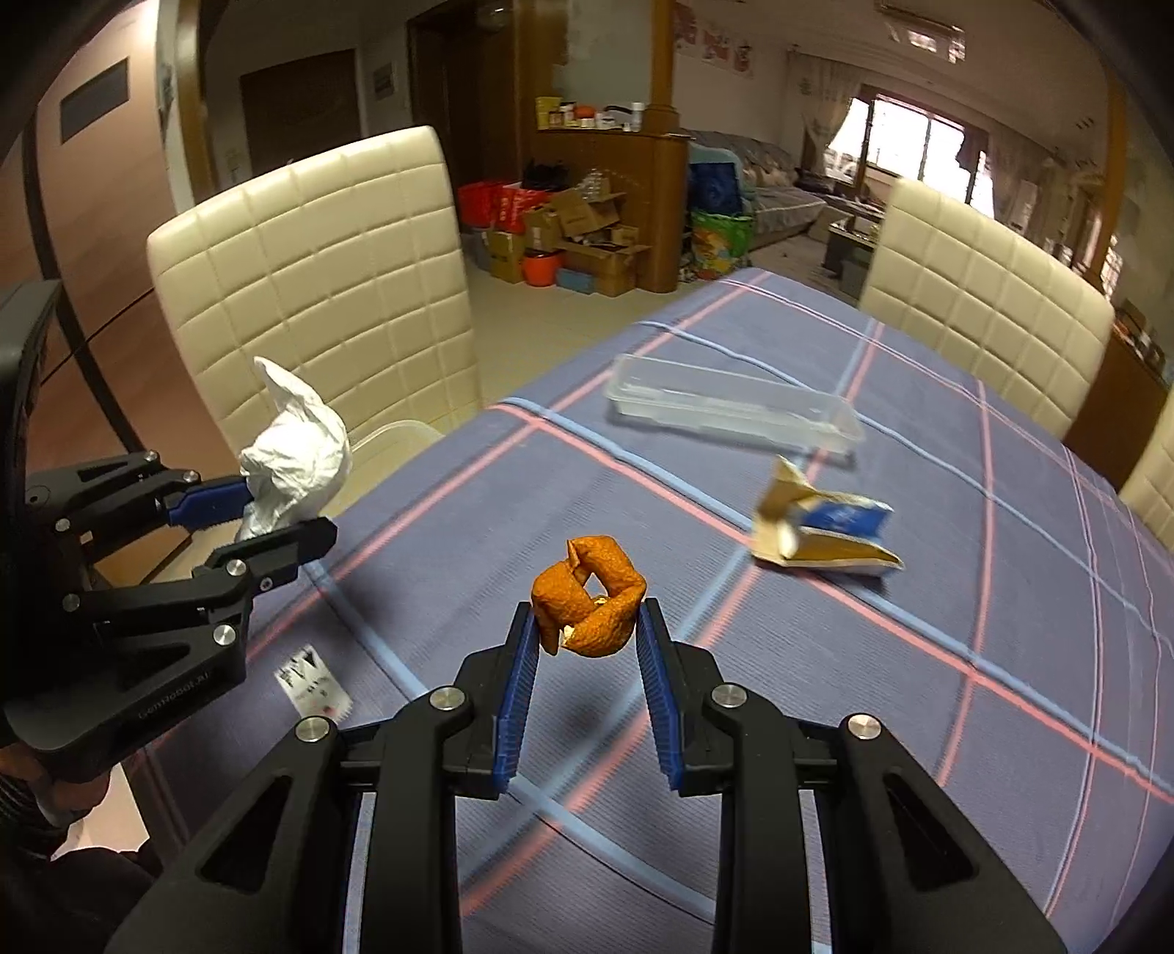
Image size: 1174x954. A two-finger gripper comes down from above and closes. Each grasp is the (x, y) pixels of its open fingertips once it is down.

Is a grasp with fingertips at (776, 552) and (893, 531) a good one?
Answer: Yes

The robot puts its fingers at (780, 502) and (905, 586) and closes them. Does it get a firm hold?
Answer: No

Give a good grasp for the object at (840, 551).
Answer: [[814, 484], [817, 601]]

